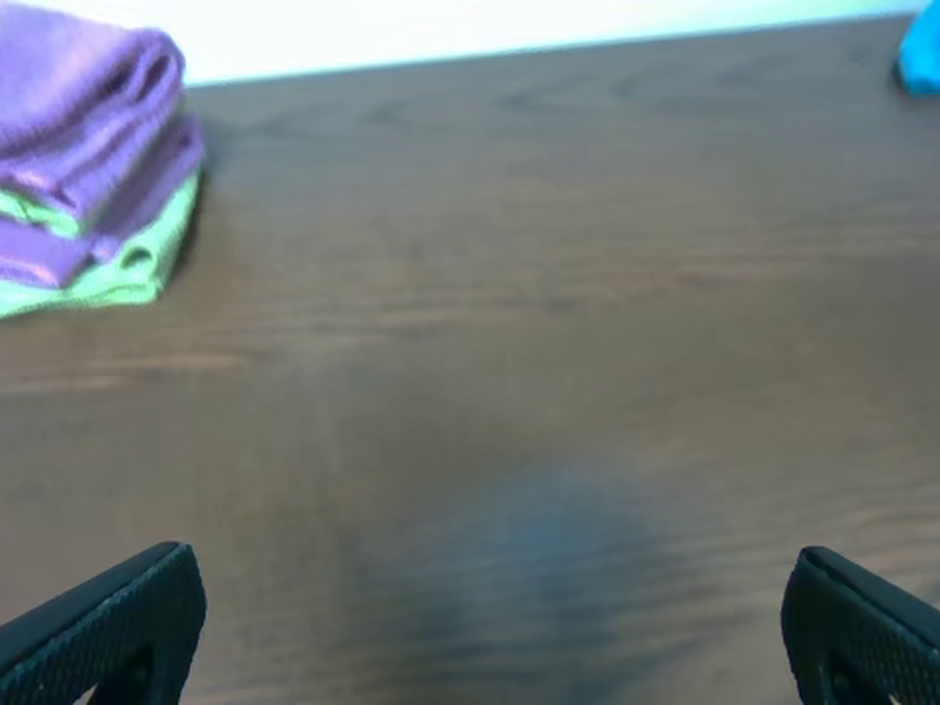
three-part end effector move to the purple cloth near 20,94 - left 23.1 cm / up 5.0 cm / forward 26.4 cm
